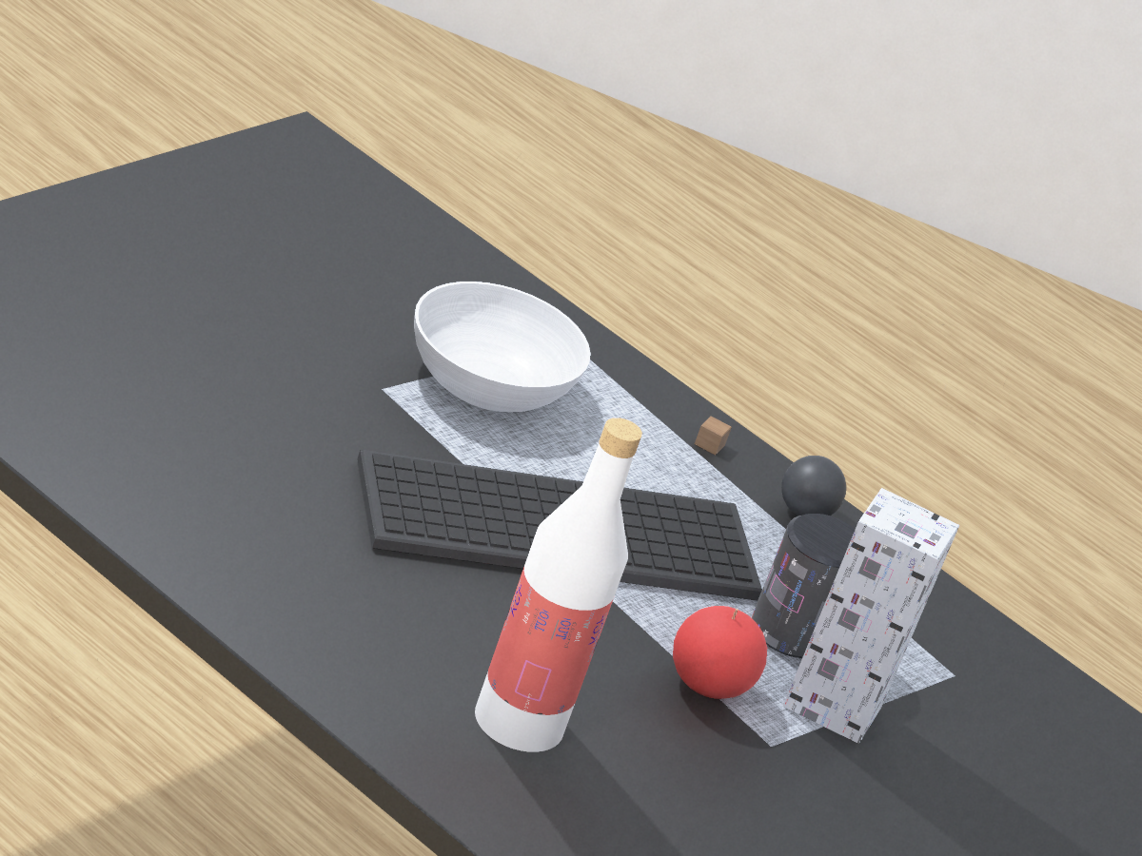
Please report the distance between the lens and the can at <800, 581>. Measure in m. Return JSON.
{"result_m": 2.97}
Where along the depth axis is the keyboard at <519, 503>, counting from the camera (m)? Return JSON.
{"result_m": 3.06}
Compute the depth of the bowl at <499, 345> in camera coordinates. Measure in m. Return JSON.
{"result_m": 3.27}
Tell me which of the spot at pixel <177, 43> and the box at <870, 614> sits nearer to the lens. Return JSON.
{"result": "box at <870, 614>"}
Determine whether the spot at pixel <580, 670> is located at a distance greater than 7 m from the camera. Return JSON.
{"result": false}
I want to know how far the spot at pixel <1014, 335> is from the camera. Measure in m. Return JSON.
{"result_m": 5.45}
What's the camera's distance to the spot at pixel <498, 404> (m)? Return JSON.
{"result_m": 3.15}
